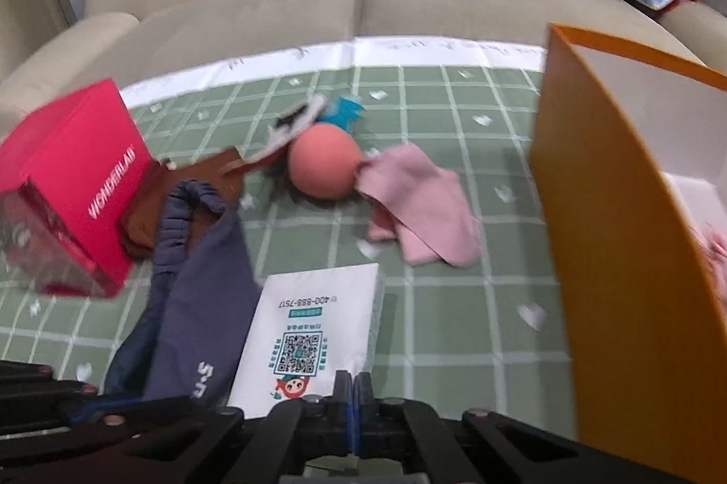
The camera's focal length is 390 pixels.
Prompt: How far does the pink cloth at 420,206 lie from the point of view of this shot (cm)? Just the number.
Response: 23.0

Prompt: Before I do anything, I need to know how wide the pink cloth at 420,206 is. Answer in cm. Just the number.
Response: 6.2

